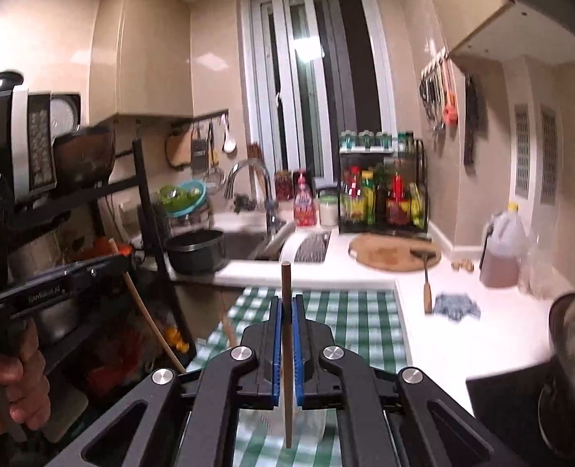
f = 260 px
* **camera-to-point at 387,107 distance:** 110 centimetres.
* **the point at 229,270 vs the point at 283,145 farther:** The point at 283,145.
* **closer to camera (the point at 104,129 vs the point at 207,284):** The point at 104,129.
